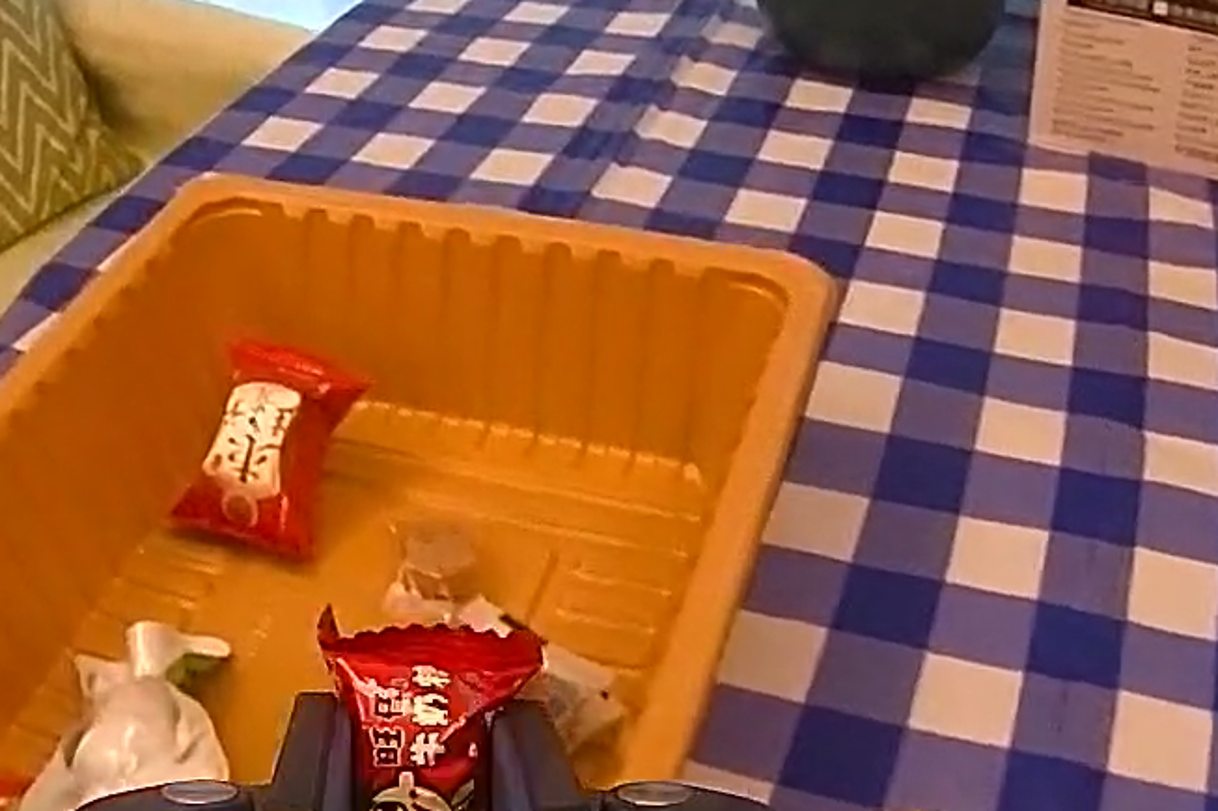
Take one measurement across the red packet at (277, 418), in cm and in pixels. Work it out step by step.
Real span ≈ 6.4 cm
Opposite edges: (236, 545), (301, 349)
Apparent span = √((301 - 236)² + (545 - 349)²) = 206 px
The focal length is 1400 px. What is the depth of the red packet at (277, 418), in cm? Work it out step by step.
Depth = focal length · real span / apparent span = 1400 · 6.4 / 206 = 43.5 cm
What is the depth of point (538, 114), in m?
0.62
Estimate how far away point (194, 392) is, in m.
0.45
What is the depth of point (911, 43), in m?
0.60
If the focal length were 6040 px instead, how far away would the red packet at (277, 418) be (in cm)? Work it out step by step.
Depth = focal length · real span / apparent span = 6040 · 6.4 / 206 = 187.7 cm
